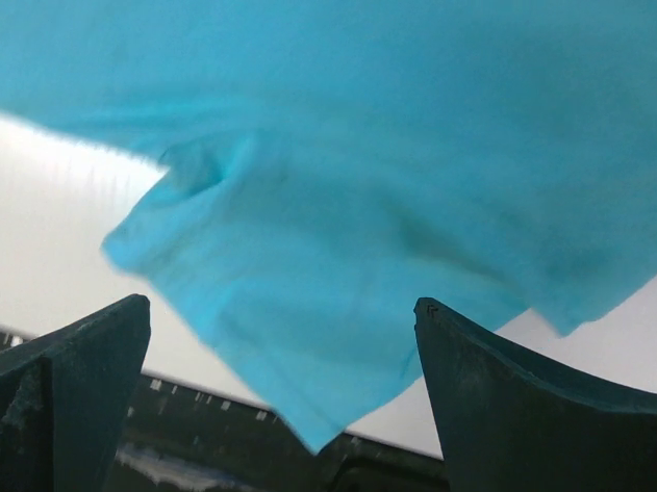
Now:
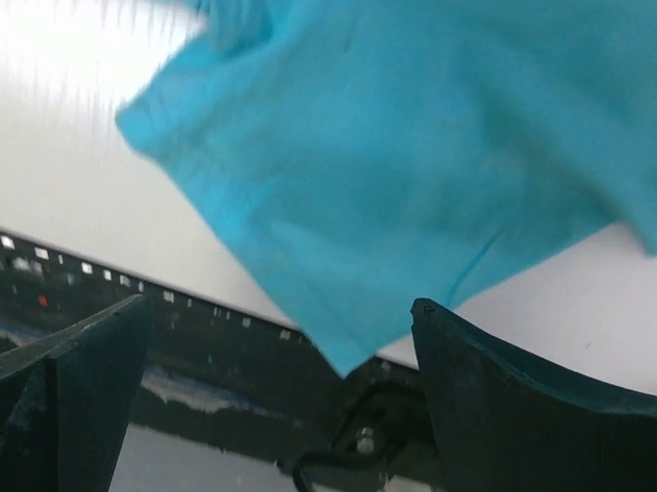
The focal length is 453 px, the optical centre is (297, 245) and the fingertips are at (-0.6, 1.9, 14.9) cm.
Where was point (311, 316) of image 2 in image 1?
[282, 397]
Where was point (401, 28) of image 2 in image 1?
[322, 168]
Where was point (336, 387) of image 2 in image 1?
[312, 463]
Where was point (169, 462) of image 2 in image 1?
out of view
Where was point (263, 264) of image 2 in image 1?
[236, 354]
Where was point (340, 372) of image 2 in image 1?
[312, 449]
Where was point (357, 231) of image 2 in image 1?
[312, 323]
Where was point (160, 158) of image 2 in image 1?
[141, 272]
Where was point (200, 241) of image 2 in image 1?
[180, 336]
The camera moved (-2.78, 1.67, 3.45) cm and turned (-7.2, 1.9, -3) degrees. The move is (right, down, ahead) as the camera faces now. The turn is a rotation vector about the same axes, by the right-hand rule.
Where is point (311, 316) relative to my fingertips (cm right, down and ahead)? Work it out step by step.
Same point in image 1: (282, 397)
Lens distortion: small
With the camera's turn undone = (282, 397) rotated by (7.2, -1.9, 3) degrees = (261, 335)
Disparity in x = 261 − 311 = -50 px
Pixels from centre = 261 − 297 = -36 px
Depth = (focal length × move right − pixels from centre × move ahead) ÷ disparity = (453 × (-2.78) − (-36) × 3.45) ÷ (-50) = (-1259.34 − (-124.2)) ÷ (-50) = -1135.14 ÷ (-50) = 22.7 cm
Right of the camera = (x − centre x) × depth ÷ focal length = (311 − 297) × 22.7 ÷ 453 = 0.7 cm
Down from the camera = (y − centre y) × depth ÷ focal length = (316 − 245) × 22.7 ÷ 453 = 3.6 cm
From the fingertips = (right, down, depth) − fingertips = (0.7, 3.6, 22.7) − (-0.6, 1.9, 14.9) = (1.3, 1.7, 7.8) cm
Between the fingers? no
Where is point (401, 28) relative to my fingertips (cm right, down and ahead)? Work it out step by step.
Same point in image 1: (322, 168)
Lens distortion: small
With the camera's turn undone = (322, 168) rotated by (7.2, -1.9, 3) degrees = (313, 109)
Disparity in x = 313 − 401 = -88 px
Pixels from centre = 313 − 297 = 16 px
Depth = (focal length × move right − pixels from centre × move ahead) ÷ disparity = (453 × (-2.78) − 16 × 3.45) ÷ (-88) = (-1259.34 − 55.2) ÷ (-88) = -1314.54 ÷ (-88) = 14.9 cm
Right of the camera = (x − centre x) × depth ÷ focal length = (401 − 297) × 14.9 ÷ 453 = 3.4 cm
Down from the camera = (y − centre y) × depth ÷ focal length = (28 − 245) × 14.9 ÷ 453 = -7.1 cm
From the fingertips = (right, down, depth) − fingertips = (3.4, -7.1, 14.9) − (-0.6, 1.9, 14.9) = (4.0, -9.0, 0.0) cm
Between the fingers? no
